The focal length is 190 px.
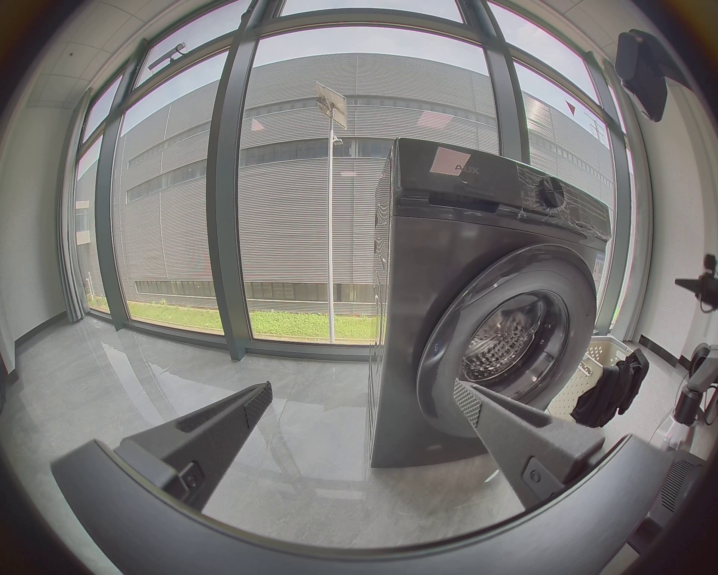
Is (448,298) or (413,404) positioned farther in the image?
(413,404)

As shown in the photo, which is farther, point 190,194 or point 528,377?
point 190,194

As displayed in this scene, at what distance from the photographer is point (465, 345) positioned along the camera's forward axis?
11.95 inches

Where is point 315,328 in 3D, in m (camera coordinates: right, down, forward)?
(-0.245, 0.232, 1.079)

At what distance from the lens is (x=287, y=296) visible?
3.356 ft

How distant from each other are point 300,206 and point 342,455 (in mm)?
1053

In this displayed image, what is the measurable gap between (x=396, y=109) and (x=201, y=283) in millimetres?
1455

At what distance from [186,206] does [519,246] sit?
4.860ft

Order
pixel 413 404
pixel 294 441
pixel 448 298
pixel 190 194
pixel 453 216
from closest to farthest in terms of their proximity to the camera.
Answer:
pixel 453 216, pixel 448 298, pixel 413 404, pixel 294 441, pixel 190 194

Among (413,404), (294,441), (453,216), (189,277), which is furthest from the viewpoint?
(189,277)

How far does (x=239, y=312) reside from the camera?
0.986 m

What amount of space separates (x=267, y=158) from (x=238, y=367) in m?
1.113

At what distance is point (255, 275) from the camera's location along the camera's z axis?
0.992 metres

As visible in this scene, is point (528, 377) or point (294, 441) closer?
point (528, 377)

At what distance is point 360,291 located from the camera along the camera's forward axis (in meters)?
1.002

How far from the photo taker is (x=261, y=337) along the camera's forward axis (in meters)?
1.108

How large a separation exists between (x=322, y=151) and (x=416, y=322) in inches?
35.59

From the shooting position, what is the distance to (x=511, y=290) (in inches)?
10.79

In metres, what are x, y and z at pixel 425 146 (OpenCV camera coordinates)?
(0.099, -0.207, 0.239)

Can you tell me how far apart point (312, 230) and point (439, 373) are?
834 millimetres

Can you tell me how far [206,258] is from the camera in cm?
95.5

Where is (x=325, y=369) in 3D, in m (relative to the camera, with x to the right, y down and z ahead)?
(-0.172, 0.433, 0.967)

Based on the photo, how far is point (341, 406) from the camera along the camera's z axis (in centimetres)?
73.9
